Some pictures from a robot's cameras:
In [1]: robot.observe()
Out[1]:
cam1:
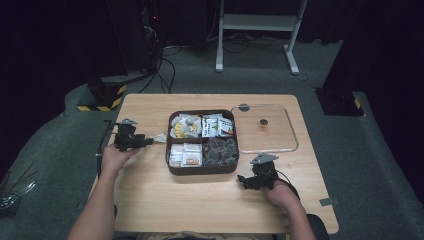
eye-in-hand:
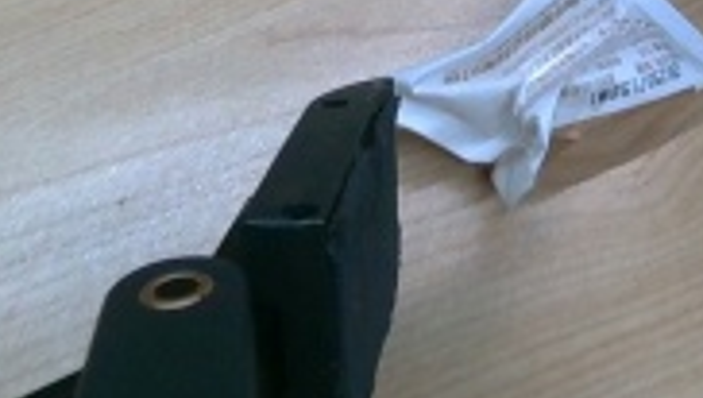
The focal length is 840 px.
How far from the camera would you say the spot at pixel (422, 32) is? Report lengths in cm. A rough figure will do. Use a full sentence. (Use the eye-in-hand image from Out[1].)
Seen from the camera, the spot at pixel (422, 32) lies at a depth of 16 centimeters.
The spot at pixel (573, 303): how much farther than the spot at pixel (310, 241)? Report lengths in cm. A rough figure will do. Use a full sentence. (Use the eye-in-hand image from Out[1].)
Along the optical axis, the spot at pixel (573, 303) lies beyond the spot at pixel (310, 241) by 7 centimeters.
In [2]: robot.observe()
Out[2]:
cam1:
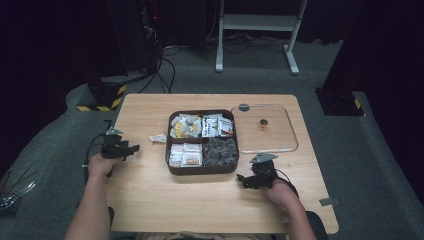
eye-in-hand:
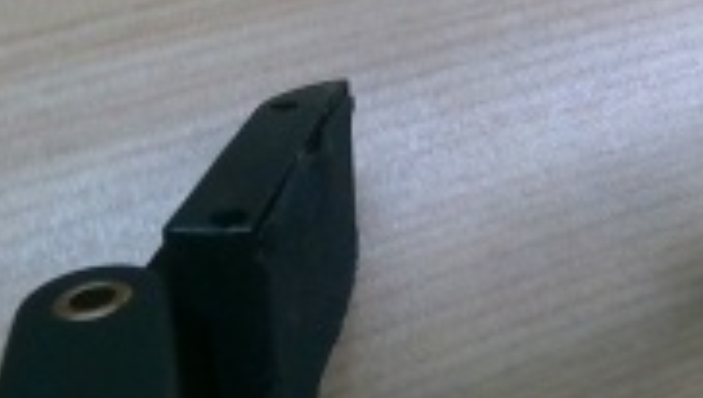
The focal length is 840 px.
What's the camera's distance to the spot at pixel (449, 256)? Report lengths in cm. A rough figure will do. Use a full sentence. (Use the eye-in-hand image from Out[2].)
The scene depth at the spot at pixel (449, 256) is 11 centimeters.
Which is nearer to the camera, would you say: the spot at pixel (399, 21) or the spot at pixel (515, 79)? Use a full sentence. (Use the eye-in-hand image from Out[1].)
Of the spot at pixel (399, 21) and the spot at pixel (515, 79), the shallower in depth is the spot at pixel (515, 79).
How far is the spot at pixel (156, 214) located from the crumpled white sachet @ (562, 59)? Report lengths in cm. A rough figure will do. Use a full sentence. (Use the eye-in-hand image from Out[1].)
From the spot at pixel (156, 214) to the crumpled white sachet @ (562, 59) it is 7 centimeters.
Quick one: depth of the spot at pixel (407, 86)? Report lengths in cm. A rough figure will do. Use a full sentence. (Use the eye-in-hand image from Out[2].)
Seen from the camera, the spot at pixel (407, 86) lies at a depth of 12 centimeters.
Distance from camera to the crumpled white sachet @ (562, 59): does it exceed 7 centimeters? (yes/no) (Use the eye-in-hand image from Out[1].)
Yes
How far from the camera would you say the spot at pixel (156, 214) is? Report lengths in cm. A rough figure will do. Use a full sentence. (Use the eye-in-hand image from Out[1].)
The image puts the spot at pixel (156, 214) at a depth of 14 centimeters.
